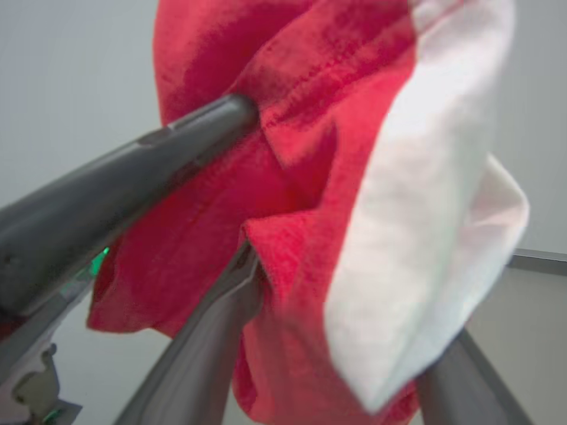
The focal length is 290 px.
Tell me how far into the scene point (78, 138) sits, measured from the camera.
56.3 cm
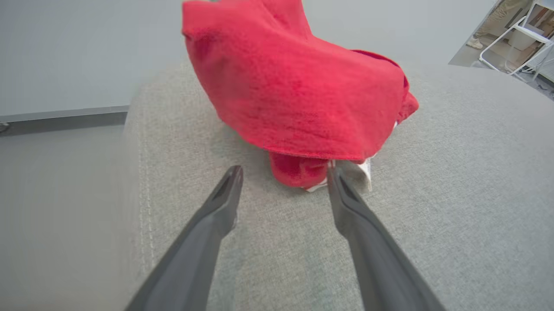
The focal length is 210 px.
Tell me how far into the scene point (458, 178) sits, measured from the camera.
18.3 cm
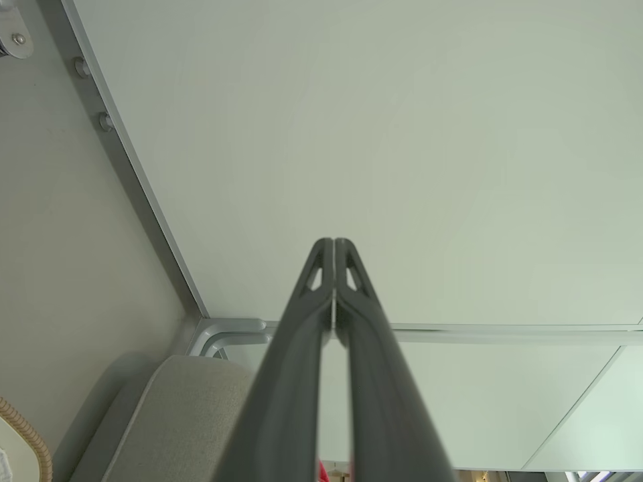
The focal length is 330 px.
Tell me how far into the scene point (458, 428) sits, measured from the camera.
106.5 cm
